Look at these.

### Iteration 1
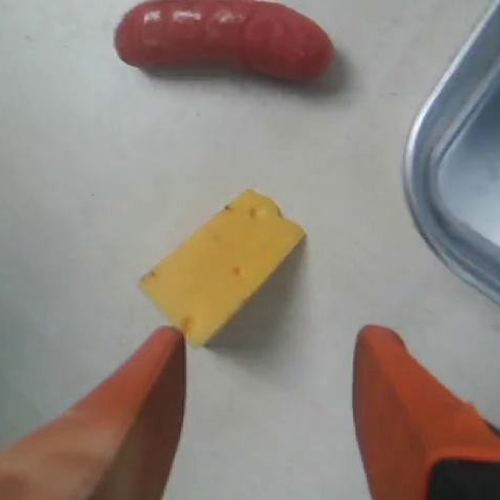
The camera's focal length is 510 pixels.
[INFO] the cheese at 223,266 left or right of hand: Left.
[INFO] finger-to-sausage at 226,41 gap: 14.0 centimetres.

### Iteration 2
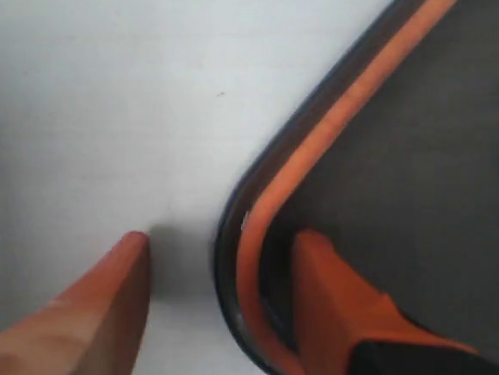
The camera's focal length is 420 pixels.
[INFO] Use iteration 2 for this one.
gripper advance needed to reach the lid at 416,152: 2.2 centimetres.
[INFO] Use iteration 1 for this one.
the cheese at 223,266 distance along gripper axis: 8.6 centimetres.
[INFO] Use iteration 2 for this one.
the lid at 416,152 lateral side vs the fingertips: Right.
